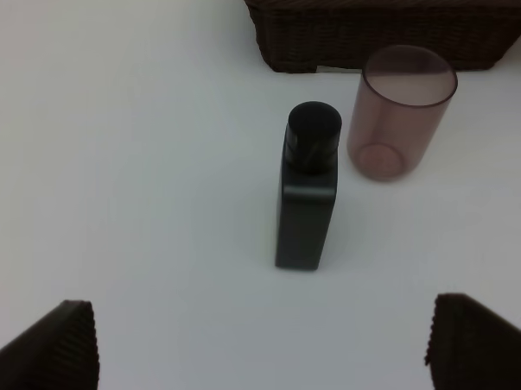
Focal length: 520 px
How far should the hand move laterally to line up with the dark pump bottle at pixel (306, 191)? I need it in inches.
1.3 right
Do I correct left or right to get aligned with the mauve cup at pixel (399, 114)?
right
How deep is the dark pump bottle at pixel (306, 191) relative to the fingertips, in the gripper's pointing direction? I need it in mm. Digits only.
184
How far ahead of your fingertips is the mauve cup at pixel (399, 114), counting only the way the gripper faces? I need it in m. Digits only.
0.253
